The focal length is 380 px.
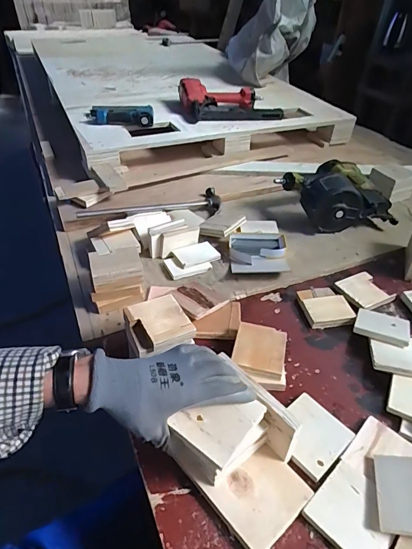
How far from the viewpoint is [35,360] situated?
1.236 ft

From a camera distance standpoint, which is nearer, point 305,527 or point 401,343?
point 305,527

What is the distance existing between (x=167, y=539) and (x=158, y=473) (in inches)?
2.91

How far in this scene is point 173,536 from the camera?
44.2 cm

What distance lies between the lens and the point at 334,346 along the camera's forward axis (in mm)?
672

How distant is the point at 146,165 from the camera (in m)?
1.116

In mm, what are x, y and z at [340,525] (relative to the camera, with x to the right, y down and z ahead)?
(157, 292, 445)

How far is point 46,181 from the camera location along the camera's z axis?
1115 mm

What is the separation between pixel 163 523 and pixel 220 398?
0.166 meters

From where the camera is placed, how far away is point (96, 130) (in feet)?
3.643

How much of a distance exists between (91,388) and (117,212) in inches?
22.67

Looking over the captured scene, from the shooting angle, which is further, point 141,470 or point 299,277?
point 299,277

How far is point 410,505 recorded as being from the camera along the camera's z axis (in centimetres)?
44.1

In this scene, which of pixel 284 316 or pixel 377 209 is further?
pixel 377 209

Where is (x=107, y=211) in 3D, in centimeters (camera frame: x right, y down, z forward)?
(-23.1, -14.7, 88.7)

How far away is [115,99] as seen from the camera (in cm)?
134.5

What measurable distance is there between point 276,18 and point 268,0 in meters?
0.131

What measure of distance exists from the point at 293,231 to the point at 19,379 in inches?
28.50

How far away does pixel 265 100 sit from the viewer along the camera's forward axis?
129.6cm

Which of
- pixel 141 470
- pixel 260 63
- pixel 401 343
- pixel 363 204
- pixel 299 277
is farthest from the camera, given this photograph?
pixel 260 63

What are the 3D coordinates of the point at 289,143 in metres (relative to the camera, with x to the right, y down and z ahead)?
(0.284, -0.446, 1.282)

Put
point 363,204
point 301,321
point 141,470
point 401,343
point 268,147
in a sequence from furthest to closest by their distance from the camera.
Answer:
point 268,147
point 363,204
point 301,321
point 401,343
point 141,470

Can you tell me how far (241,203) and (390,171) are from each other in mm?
425
